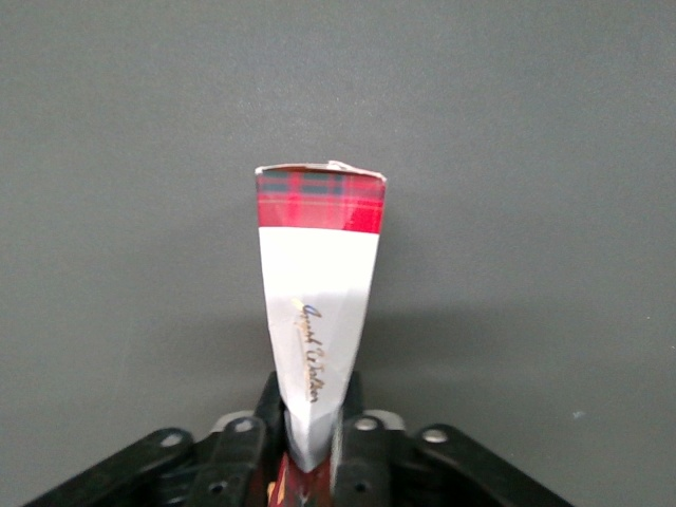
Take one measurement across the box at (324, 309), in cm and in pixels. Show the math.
Physical size ≈ 8.3 cm
Endpoints: (319, 169), (329, 437)
Size in the image = sqrt((329 - 319)^2 + (437 - 169)^2) = 268 px
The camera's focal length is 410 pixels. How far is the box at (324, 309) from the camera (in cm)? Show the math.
Depth = focal length * physical size / size in the image = 410 * 8.3 / 268 = 12.7 cm
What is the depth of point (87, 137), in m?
0.222
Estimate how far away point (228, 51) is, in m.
0.217
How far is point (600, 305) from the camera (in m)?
0.236
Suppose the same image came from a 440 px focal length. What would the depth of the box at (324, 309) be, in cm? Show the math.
Depth = focal length * physical size / size in the image = 440 * 8.3 / 268 = 13.6 cm
